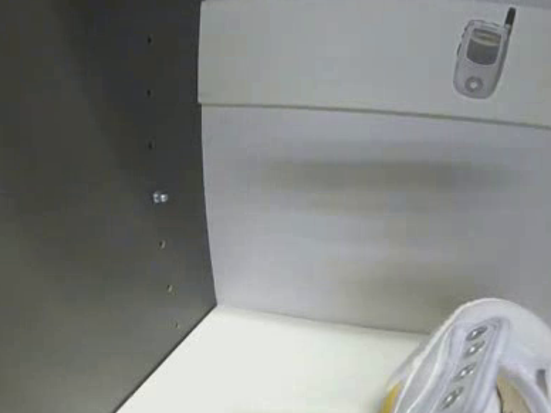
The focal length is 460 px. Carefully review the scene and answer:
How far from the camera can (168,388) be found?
0.765 ft

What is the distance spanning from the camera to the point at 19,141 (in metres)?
0.168

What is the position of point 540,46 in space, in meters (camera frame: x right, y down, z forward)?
(0.129, -0.097, 0.196)

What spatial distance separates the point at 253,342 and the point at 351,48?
0.667ft

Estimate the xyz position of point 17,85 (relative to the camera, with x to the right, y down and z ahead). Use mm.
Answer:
(-107, -54, 161)

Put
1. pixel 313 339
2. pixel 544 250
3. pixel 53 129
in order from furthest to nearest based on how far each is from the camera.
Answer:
pixel 313 339
pixel 544 250
pixel 53 129

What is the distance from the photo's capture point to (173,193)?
278 mm

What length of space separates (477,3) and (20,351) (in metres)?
0.284

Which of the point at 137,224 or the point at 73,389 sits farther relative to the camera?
the point at 137,224

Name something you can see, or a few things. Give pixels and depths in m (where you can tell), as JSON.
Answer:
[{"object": "white shoe", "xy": [486, 396]}, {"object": "white cross rail", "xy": [325, 56], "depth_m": 0.242}]

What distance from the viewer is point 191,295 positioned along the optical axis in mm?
301

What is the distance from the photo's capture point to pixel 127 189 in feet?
0.781

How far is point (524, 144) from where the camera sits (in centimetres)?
21.6

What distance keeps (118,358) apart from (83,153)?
0.399 ft

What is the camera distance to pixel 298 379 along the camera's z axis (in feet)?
0.765

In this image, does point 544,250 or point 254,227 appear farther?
point 254,227

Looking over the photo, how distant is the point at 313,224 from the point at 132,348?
13.6 cm

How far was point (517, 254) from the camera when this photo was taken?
0.774ft
